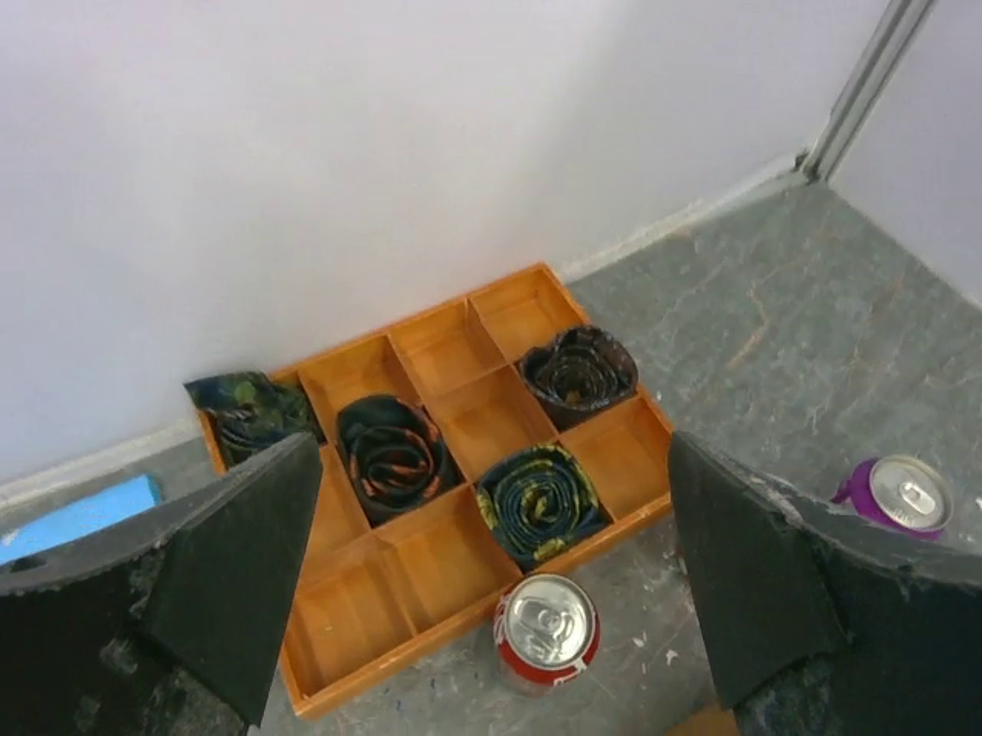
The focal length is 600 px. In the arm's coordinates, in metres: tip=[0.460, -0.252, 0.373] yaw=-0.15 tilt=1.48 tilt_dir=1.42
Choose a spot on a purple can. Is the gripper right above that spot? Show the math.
Purple can: at (898, 491)
Going straight down, the gripper lands at: (492, 665)
Error right in the image ≈ 0.275 m
Error up in the image ≈ 0.089 m
Image right, in the arm's axes = (cos(yaw), sin(yaw)) = (cos(-0.15), sin(-0.15)) = (0.989, -0.149)
Image up, in the arm's axes = (-sin(yaw), cos(yaw)) = (0.149, 0.989)
Move = error right · image right + error up · image up = 0.275 · (0.989, -0.149) + 0.089 · (0.149, 0.989) = (0.285, 0.047) m
Target = tip + move = (0.460, -0.252) + (0.285, 0.047) = (0.745, -0.205) m
Distance to move = √(0.285² + 0.047²) = 0.289 m
Lined up (within 0.02 m)? 0.289 ≥ 0.02, so no
